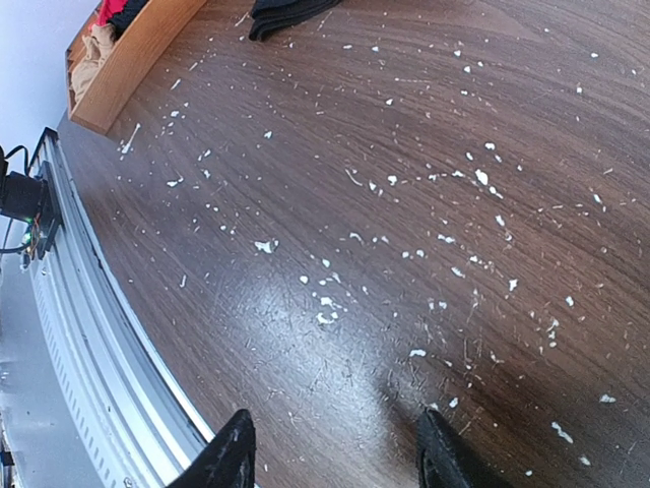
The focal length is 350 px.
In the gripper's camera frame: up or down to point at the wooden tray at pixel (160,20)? Up
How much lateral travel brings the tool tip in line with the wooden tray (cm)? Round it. 17 cm left
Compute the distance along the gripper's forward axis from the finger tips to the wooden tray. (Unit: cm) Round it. 26 cm
